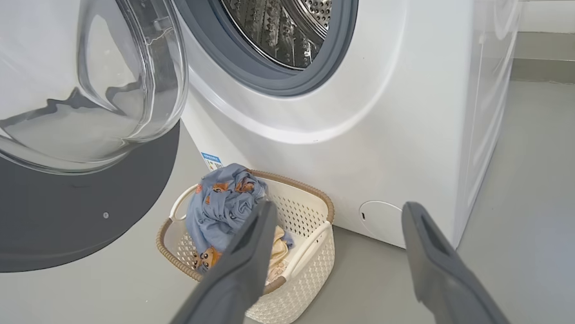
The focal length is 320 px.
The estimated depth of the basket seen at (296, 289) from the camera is 45 centimeters.
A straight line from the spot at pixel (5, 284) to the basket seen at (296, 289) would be 75 centimeters long.
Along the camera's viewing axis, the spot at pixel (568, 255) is 44 centimeters out.
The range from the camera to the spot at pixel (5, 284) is 79 centimeters.
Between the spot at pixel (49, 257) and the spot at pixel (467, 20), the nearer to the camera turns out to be the spot at pixel (467, 20).
